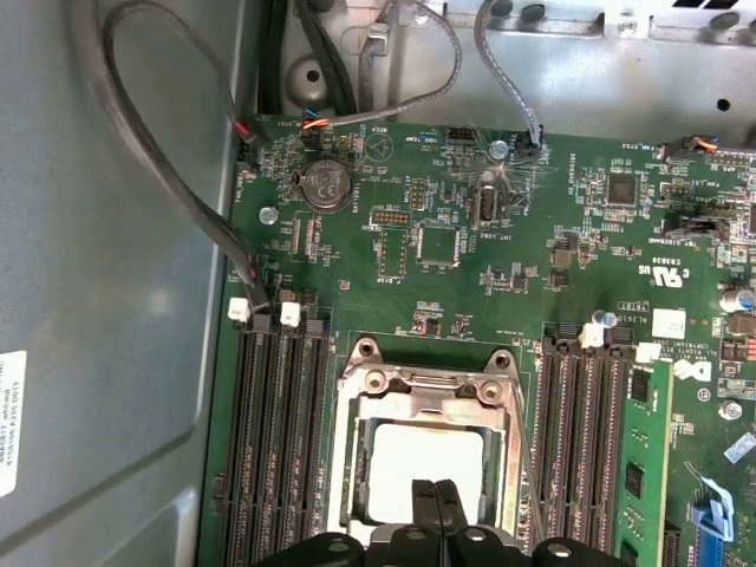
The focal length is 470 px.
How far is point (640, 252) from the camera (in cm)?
19.2
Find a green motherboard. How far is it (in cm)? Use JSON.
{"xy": [449, 238], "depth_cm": 19.5}
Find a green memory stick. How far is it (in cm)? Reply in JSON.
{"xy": [644, 462], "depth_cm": 16.8}
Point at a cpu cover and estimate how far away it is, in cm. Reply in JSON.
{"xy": [419, 380], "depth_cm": 18.6}
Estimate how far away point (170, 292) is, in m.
0.159
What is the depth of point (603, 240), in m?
0.192
